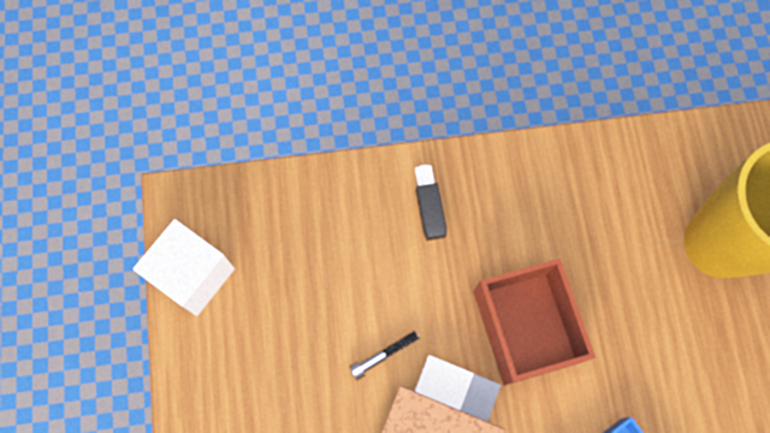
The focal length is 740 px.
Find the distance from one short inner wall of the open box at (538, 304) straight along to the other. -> 6.3 cm
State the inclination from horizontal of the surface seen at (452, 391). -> 0 degrees
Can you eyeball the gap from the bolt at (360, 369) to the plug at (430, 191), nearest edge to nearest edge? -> 6.7 cm
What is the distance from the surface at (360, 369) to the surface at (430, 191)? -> 13.9 cm
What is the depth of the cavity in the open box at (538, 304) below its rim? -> 3.6 cm
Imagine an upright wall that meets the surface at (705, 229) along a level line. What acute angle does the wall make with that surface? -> 7 degrees
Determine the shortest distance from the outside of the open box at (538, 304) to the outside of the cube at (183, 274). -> 17.4 cm
